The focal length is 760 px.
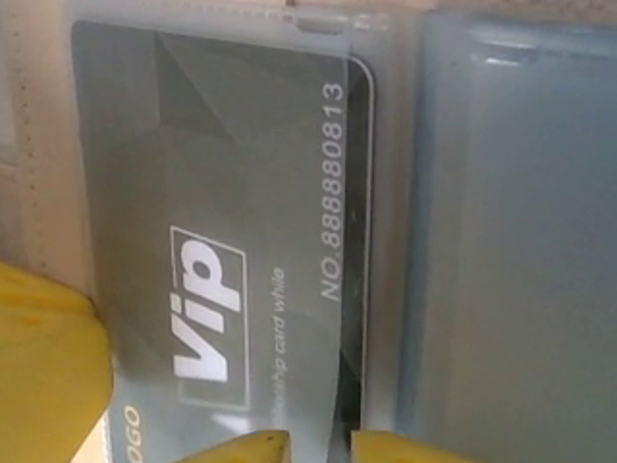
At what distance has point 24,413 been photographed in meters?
0.107

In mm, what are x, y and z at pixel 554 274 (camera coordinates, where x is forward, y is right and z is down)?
(78, 25, 4)

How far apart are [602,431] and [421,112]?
39 mm

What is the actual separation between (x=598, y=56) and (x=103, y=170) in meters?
0.076

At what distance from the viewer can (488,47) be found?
7.6cm

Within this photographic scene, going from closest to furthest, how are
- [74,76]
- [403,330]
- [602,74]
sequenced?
1. [602,74]
2. [403,330]
3. [74,76]

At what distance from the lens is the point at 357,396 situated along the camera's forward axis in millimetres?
97

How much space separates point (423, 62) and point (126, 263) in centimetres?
6.0

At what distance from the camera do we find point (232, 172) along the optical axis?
0.099 meters

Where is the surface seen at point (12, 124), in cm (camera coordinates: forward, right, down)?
(13.7, -5.4, -1.9)

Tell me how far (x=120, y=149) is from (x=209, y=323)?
0.029 meters

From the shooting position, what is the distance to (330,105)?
0.087 meters

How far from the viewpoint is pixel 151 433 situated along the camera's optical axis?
0.415 feet

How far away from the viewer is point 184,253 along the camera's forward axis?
0.109m

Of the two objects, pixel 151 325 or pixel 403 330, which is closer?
pixel 403 330

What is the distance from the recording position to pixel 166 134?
10.5 centimetres

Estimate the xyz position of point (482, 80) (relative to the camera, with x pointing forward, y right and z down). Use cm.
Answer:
(7.6, 1.8, -1.5)

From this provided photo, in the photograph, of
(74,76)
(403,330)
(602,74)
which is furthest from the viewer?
(74,76)

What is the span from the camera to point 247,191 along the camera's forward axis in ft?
0.322

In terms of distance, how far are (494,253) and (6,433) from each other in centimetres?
6.9

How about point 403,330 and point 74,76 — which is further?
point 74,76

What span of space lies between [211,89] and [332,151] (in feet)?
0.066

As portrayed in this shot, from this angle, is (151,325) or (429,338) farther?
(151,325)
